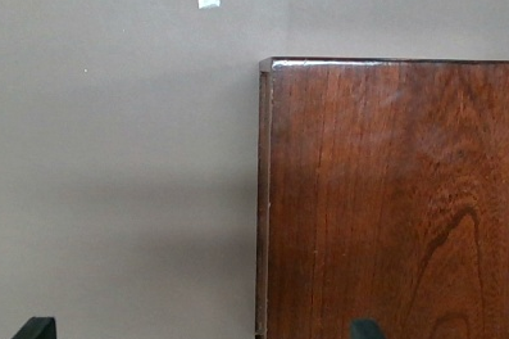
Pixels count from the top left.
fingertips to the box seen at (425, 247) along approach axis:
8.9 inches
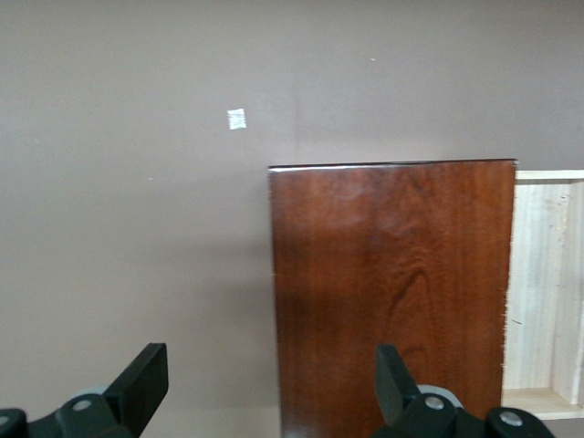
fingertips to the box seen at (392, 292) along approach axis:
8.4 inches
